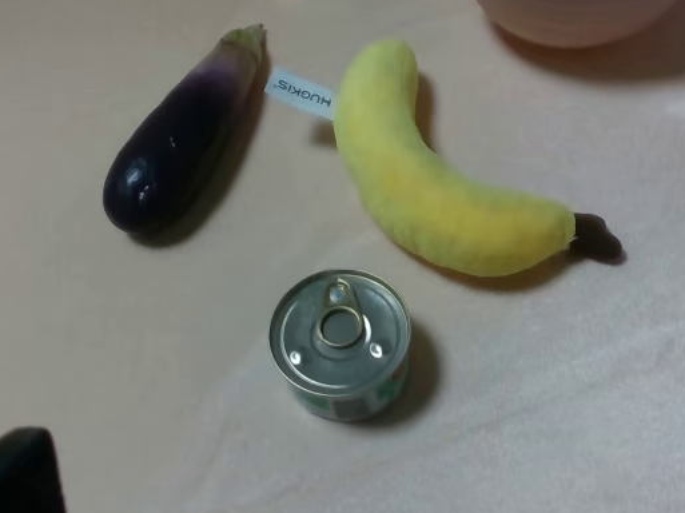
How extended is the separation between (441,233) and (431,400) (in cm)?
7.8

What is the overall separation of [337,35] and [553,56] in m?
0.134

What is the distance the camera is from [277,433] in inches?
14.62

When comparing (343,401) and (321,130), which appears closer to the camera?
(343,401)

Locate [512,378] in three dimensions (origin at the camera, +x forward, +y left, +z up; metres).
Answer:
(0.372, -0.078, -0.056)

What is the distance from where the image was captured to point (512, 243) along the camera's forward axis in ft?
1.233

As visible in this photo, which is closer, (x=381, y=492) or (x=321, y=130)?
(x=381, y=492)

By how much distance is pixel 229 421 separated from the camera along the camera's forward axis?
378 mm

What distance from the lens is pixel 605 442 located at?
34.7 cm

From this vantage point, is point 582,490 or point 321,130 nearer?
point 582,490

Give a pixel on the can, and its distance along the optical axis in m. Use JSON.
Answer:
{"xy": [341, 342], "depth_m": 0.352}

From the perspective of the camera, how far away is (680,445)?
0.343 meters

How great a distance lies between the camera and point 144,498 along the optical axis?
1.183 ft

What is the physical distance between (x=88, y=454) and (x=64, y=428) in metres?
0.021

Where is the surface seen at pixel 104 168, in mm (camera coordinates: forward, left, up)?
(482, 140, 51)

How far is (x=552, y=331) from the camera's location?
0.384 m

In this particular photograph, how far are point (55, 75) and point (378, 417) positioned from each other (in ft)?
1.053

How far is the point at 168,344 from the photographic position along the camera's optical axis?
16.08 inches
